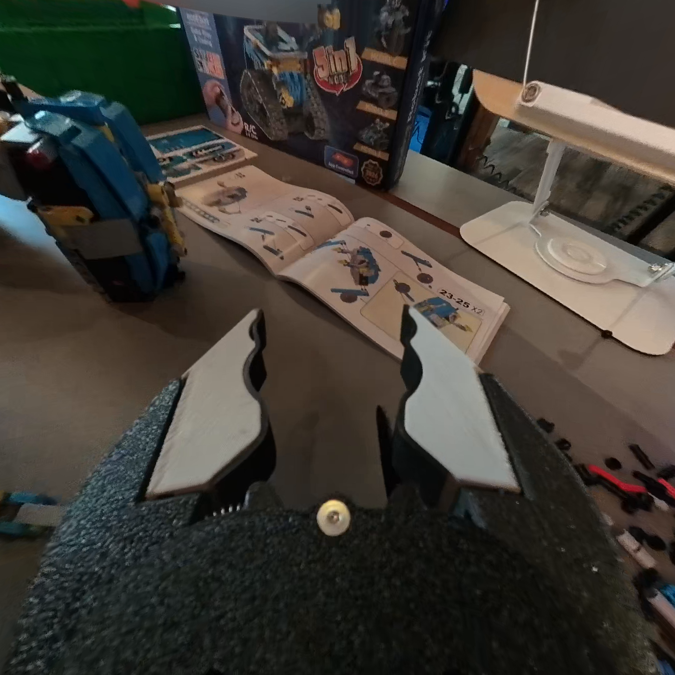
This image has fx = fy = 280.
the spot at pixel x=39, y=592/the spot at pixel x=658, y=367 closer to camera = spot at pixel x=39, y=592
distant one of the spot at pixel x=339, y=310, the spot at pixel x=239, y=467 = spot at pixel x=339, y=310
the spot at pixel x=151, y=480 distance from viewpoint (millimeters) = 62
distance camera to the spot at pixel x=45, y=645 (millimeters) = 41
